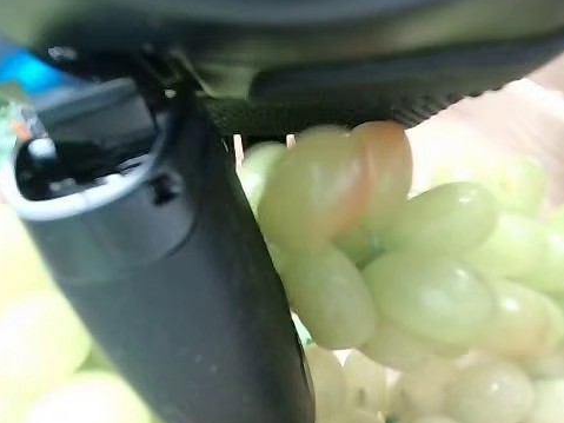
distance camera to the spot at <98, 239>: 5.2 centimetres
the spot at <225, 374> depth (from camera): 6.6 centimetres
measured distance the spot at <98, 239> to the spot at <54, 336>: 4.0 centimetres
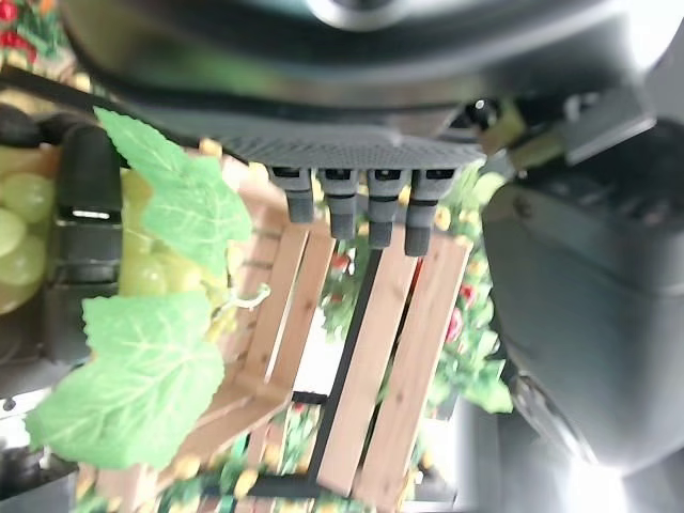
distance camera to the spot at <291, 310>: 66.7 centimetres
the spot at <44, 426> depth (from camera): 13.2 centimetres
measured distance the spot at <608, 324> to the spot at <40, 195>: 20.9 centimetres
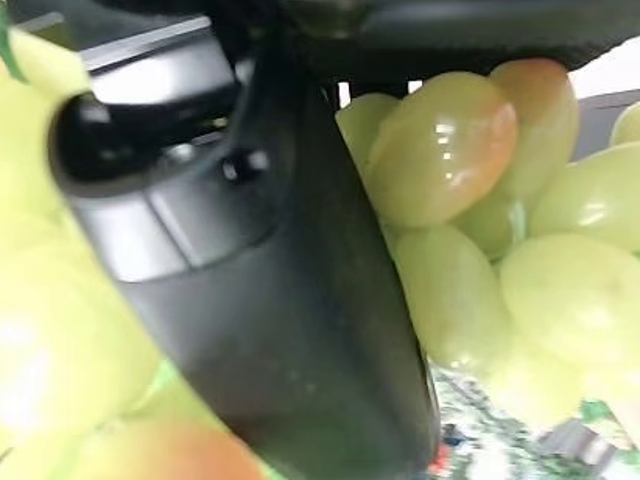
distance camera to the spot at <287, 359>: 7.3 centimetres
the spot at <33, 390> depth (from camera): 7.8 centimetres
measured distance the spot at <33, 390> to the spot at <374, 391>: 5.2 centimetres
